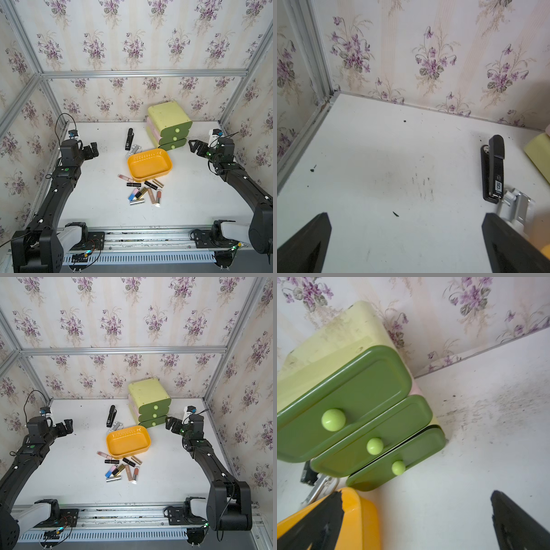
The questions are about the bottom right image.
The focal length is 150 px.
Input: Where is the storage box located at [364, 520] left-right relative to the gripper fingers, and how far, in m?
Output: left: 0.077
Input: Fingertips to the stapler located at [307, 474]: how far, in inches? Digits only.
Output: 16.4
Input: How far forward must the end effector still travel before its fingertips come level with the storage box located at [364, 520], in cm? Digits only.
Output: 7.7
